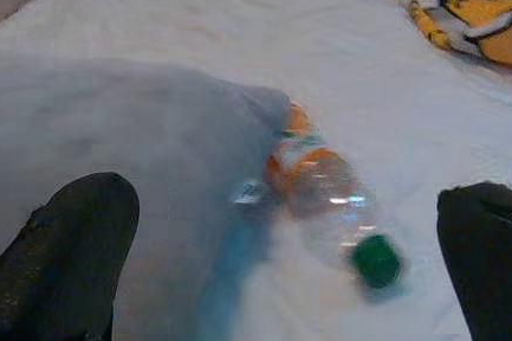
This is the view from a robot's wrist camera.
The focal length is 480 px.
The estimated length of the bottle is 131 mm.
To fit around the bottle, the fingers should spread 54 mm.
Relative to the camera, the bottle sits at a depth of 358 mm.
